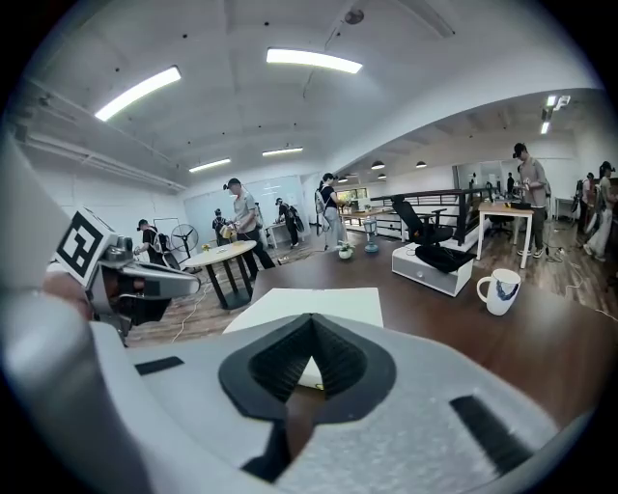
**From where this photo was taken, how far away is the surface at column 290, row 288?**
It's roughly 57 cm from the lens.

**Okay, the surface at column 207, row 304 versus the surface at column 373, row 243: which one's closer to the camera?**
The surface at column 373, row 243 is in front.

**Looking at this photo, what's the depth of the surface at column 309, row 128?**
Roughly 416 cm.

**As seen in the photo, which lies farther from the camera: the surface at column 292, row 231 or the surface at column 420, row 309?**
It would be the surface at column 292, row 231.

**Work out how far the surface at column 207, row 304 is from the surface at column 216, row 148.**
Somewhere around 462 cm.

